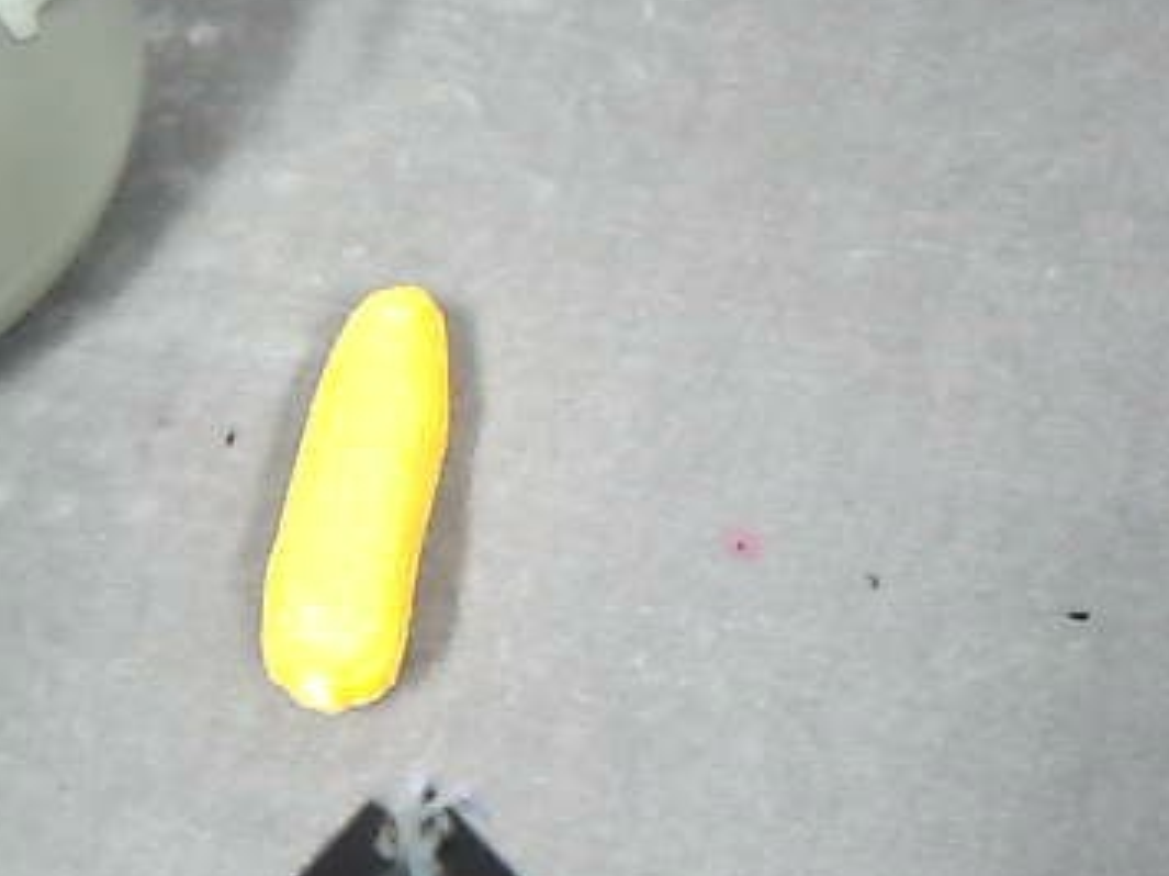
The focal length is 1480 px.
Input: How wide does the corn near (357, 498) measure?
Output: 4.3 cm.
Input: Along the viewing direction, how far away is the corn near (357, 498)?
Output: 40.6 cm.
